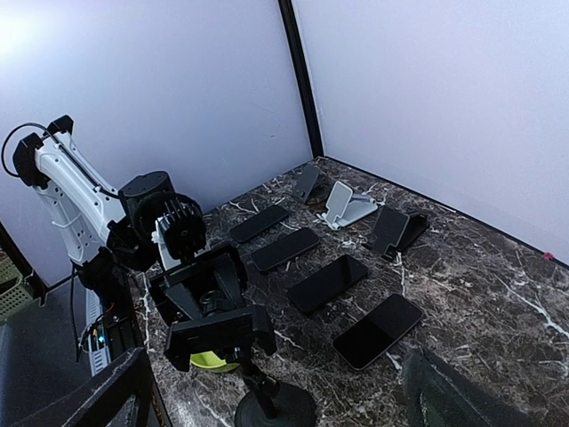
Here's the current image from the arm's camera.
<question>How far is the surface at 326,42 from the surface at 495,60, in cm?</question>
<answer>Roughly 48.4 centimeters.</answer>
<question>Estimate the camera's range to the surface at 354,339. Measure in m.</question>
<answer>It's about 0.434 meters away.</answer>
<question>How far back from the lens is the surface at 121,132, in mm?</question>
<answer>I'd estimate 714 millimeters.</answer>
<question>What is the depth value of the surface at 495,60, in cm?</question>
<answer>About 40.3 centimeters from the camera.</answer>
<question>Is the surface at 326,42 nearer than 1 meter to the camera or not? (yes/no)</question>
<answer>Yes</answer>
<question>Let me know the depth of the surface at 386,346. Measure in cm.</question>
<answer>That's 40.7 centimeters.</answer>
